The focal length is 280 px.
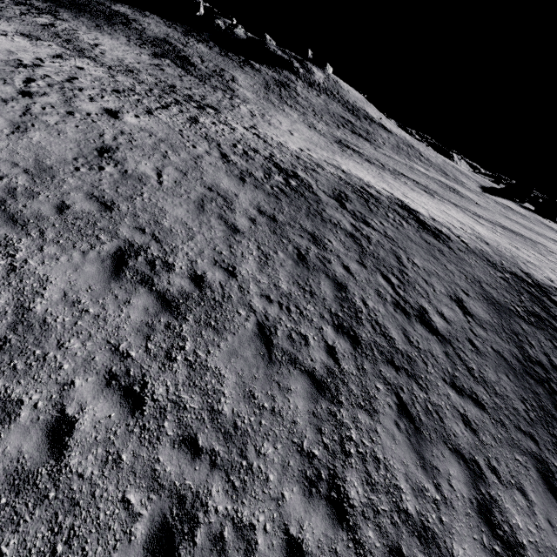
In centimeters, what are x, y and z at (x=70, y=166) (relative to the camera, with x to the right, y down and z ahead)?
(-667, -358, 891)

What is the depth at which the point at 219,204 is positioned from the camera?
10672mm

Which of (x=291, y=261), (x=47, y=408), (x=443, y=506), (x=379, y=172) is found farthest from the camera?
(x=379, y=172)

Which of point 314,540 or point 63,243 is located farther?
point 63,243

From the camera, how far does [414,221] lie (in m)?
18.2

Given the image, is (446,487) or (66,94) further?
(66,94)

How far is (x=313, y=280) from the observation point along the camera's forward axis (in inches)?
374

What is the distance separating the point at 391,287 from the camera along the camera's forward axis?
11.0m

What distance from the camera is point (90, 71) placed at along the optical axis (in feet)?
62.1

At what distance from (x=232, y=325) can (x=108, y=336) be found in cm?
263

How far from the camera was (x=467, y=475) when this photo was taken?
6480 millimetres

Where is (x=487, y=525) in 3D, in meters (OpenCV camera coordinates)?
(4.40, 5.18, 5.85)

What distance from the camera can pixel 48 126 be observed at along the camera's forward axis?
399 inches

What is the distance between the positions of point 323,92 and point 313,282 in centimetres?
7300

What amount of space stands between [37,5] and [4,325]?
5196 centimetres

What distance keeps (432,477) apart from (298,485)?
329 cm

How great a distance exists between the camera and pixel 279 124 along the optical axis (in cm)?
3216

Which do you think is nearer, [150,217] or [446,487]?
[446,487]

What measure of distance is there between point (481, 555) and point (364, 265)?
27.9 ft

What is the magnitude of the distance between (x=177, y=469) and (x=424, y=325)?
8825mm

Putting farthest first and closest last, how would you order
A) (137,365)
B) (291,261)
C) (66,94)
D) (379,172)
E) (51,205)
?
(379,172)
(66,94)
(291,261)
(51,205)
(137,365)

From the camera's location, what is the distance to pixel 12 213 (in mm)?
6738

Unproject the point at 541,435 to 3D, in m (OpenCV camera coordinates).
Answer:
(7.74, 4.62, 8.19)
